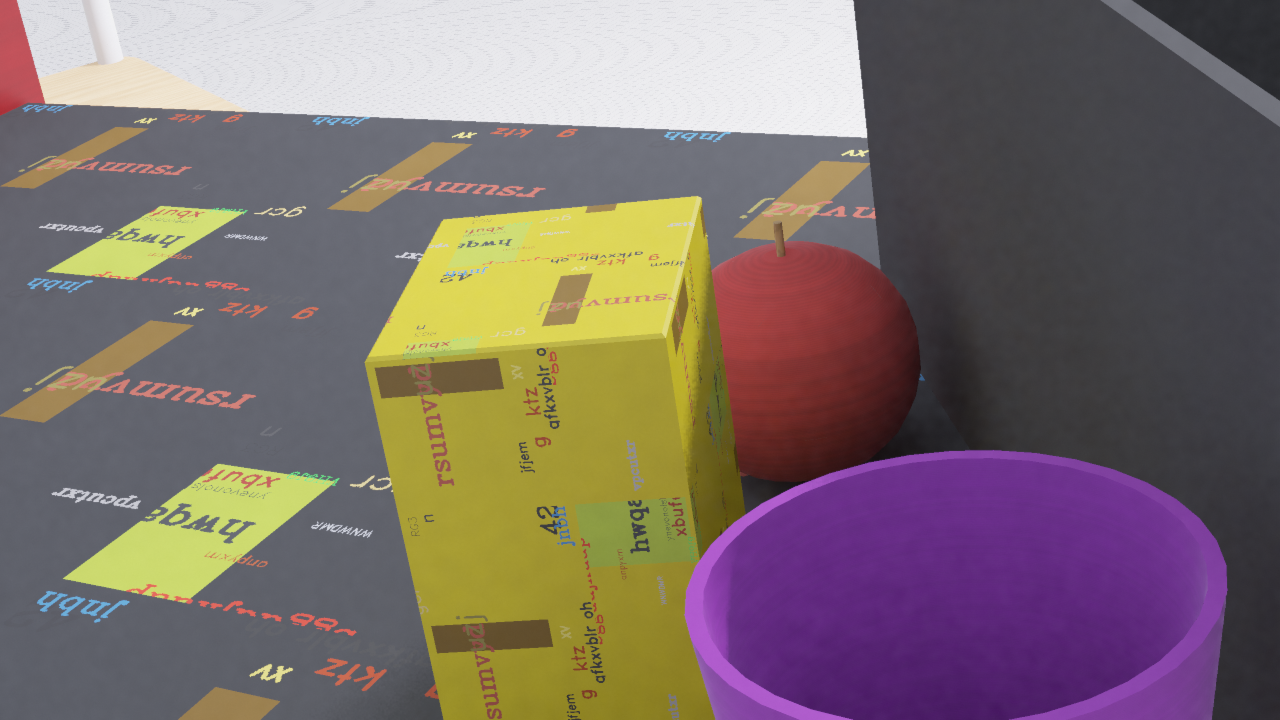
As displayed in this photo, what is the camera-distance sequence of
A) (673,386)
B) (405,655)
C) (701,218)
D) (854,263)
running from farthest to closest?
(854,263), (405,655), (701,218), (673,386)

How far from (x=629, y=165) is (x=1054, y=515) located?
520 mm

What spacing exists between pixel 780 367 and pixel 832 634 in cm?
18.8

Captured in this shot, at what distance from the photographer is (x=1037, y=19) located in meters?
0.457

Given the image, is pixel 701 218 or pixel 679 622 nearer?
pixel 679 622

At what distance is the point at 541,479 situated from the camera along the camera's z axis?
1.406ft

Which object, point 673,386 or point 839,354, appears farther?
point 839,354

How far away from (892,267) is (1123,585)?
311mm

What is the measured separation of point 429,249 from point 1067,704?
0.179 meters

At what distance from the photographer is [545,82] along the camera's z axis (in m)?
3.543

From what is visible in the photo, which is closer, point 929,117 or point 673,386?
point 673,386

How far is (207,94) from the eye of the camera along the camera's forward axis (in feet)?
6.855

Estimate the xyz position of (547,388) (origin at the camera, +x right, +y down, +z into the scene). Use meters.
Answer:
(-0.019, 0.006, 0.419)

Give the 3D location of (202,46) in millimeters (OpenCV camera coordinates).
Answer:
(-869, -623, 4098)

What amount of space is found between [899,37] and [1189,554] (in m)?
0.282

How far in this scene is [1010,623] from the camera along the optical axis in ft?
1.260

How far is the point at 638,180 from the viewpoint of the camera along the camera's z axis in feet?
2.808

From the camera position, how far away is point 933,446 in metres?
0.611

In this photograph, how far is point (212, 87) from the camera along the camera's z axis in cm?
381.7

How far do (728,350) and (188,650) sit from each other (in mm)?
170

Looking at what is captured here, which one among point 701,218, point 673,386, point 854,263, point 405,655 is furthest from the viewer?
point 854,263

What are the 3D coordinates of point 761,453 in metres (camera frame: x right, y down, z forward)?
(0.034, 0.026, 0.577)

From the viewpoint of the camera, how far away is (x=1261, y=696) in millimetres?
395
